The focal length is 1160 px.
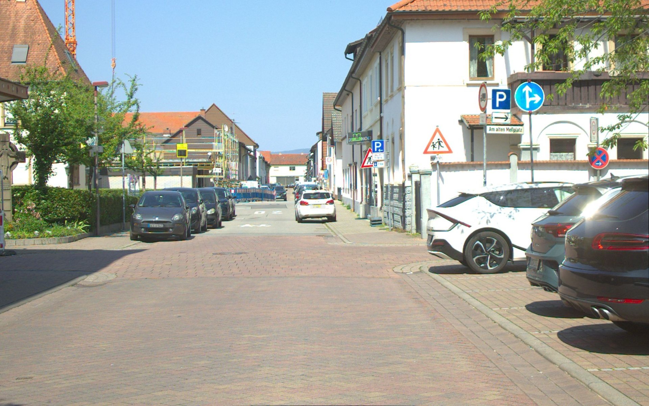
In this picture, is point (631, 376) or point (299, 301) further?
point (299, 301)

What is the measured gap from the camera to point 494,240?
1989 cm

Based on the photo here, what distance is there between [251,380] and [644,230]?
3.50 metres

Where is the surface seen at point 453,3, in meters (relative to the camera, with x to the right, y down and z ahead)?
(3.98, -5.88, 35.20)

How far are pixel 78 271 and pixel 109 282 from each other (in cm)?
195

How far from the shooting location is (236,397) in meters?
8.32

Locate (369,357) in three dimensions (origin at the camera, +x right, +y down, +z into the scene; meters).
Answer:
(0.41, 1.39, 10.24)

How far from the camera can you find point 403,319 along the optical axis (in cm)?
1337

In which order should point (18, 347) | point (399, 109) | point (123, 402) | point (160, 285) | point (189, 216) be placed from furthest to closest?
point (399, 109)
point (189, 216)
point (160, 285)
point (18, 347)
point (123, 402)

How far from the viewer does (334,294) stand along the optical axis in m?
16.5

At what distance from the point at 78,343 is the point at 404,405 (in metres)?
4.54

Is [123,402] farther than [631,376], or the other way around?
[631,376]

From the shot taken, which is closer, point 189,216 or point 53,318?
point 53,318

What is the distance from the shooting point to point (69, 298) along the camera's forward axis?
16894 mm

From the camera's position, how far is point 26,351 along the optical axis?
36.3ft

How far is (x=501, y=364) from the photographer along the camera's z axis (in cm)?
996

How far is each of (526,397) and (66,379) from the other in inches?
142

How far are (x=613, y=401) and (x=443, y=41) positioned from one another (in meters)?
28.0

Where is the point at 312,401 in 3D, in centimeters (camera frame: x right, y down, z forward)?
(-7, 142, 817)

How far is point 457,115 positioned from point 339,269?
49.3 ft

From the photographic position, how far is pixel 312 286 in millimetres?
17856

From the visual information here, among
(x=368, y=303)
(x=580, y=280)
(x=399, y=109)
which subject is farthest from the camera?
(x=399, y=109)

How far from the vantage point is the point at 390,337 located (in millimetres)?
11594
